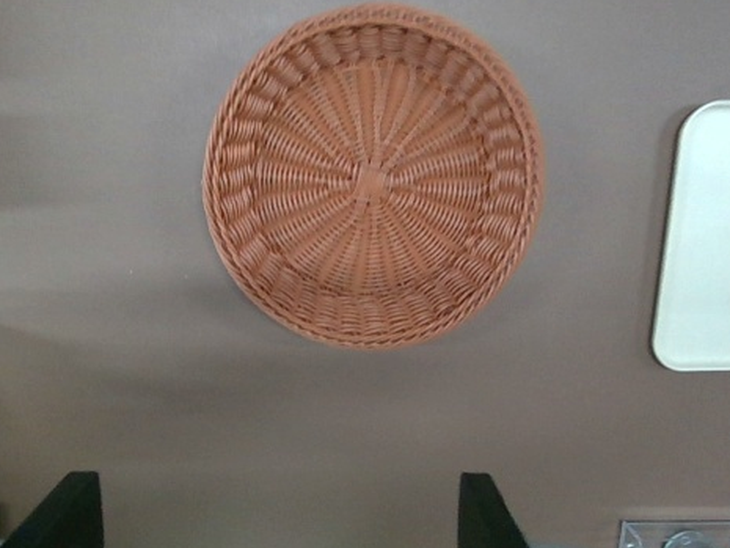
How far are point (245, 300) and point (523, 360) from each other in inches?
11.31

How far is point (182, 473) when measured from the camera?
2.047 feet

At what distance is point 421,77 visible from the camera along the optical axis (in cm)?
55.0

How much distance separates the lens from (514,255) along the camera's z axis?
0.545 metres

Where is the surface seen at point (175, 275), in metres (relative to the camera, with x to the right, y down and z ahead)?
(-0.185, 0.002, 0.581)

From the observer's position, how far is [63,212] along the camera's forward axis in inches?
22.07

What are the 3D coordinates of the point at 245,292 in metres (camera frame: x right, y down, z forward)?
(-0.107, 0.017, 0.537)

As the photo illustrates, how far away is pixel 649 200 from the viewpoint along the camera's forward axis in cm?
60.5

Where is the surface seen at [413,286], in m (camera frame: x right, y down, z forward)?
(0.046, 0.012, 0.588)

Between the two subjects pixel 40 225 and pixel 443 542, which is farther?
pixel 443 542

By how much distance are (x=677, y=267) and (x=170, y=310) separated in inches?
19.83

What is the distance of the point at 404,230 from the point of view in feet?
1.901

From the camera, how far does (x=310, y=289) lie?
57.6 centimetres

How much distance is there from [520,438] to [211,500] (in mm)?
334

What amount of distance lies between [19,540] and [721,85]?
66.0 cm

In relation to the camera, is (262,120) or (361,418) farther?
(361,418)

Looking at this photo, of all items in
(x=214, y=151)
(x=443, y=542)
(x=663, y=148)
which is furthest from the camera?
(x=443, y=542)

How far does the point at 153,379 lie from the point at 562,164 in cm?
45.3

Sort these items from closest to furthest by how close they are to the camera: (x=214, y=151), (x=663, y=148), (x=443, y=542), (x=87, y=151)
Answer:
(x=214, y=151), (x=87, y=151), (x=663, y=148), (x=443, y=542)

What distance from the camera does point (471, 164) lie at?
569 millimetres

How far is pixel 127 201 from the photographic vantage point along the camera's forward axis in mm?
564

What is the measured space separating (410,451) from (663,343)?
11.07 inches
